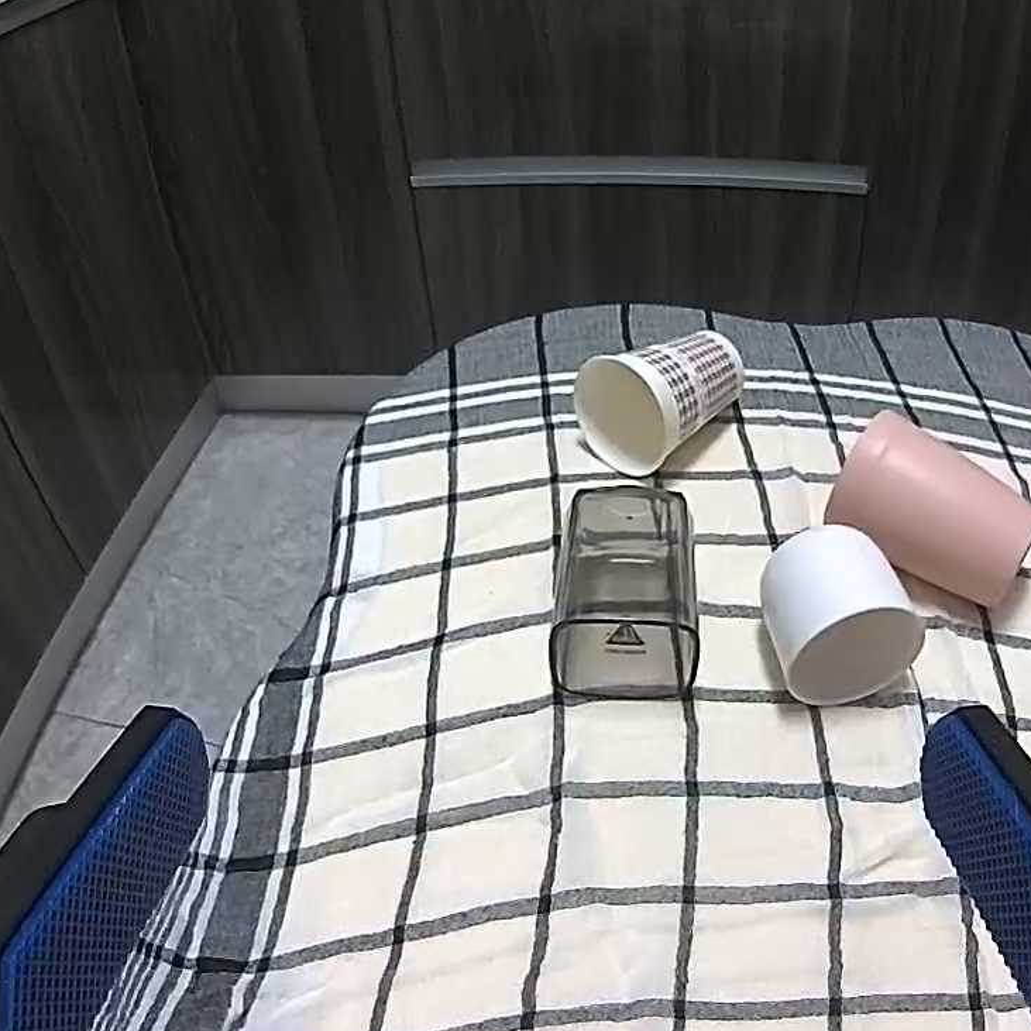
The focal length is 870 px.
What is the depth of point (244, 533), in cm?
120.8
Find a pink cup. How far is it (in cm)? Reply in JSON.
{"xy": [935, 509], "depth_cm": 41.2}
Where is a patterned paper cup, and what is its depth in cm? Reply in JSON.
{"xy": [656, 401], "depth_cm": 48.5}
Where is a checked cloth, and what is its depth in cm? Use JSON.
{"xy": [646, 923], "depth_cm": 31.5}
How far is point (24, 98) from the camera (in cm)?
79.9
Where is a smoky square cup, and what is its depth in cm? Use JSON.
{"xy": [625, 591], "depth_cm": 44.9}
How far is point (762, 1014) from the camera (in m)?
0.279
